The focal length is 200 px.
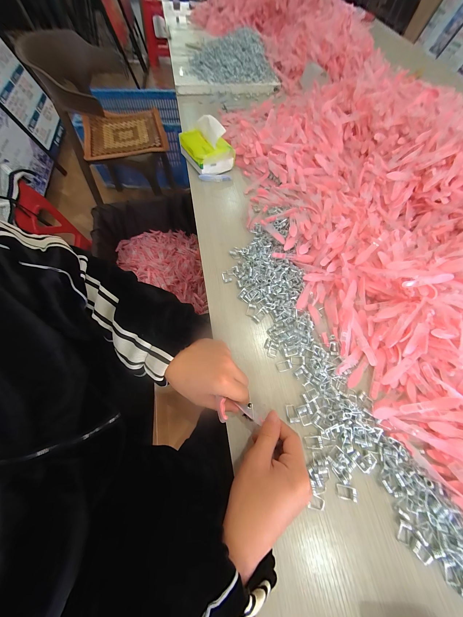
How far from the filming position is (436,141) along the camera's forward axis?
41.7cm

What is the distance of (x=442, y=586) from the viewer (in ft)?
0.735

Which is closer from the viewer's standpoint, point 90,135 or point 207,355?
point 207,355

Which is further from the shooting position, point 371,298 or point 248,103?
point 248,103

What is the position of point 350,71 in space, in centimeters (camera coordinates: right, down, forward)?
(41.4, -82.8, 71.2)

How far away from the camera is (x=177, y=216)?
1039 millimetres

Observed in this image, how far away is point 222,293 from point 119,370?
0.235m

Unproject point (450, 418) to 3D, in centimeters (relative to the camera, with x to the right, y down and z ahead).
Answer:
(29.4, 14.8, 27.5)

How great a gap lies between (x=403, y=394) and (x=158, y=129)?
1559 mm

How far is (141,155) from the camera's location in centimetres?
101.2

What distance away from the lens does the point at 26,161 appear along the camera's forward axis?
4.175 ft

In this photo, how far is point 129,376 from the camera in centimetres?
38.2

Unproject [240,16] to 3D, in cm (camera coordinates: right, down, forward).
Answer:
(3.8, -118.5, 82.8)

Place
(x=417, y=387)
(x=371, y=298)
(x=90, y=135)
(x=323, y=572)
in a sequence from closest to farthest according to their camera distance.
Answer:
(x=323, y=572)
(x=417, y=387)
(x=371, y=298)
(x=90, y=135)

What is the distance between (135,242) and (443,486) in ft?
4.142

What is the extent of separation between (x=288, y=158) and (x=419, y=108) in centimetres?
27.5

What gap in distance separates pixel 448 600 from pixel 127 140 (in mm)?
1663

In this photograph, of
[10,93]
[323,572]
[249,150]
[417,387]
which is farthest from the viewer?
[10,93]

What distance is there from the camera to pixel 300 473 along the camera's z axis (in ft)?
0.663

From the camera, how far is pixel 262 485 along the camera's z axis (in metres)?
0.198

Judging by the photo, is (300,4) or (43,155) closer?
(300,4)

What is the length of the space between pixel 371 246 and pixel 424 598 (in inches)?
17.38

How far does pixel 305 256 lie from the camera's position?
0.378m
